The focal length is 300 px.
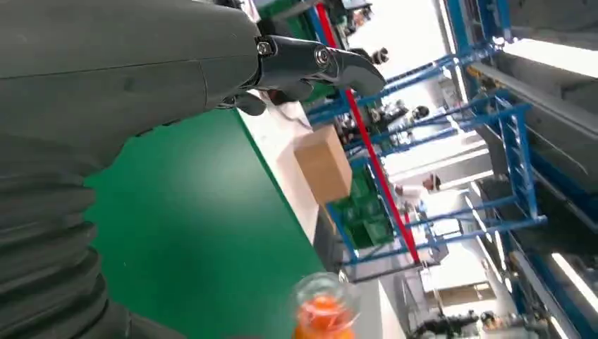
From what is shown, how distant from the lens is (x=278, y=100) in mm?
902

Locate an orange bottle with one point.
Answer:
(324, 307)

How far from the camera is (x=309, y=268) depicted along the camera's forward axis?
30.28 inches

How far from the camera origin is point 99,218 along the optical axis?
0.295 metres

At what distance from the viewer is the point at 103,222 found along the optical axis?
29.6 cm

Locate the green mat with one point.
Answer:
(190, 212)

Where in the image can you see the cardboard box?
(324,164)
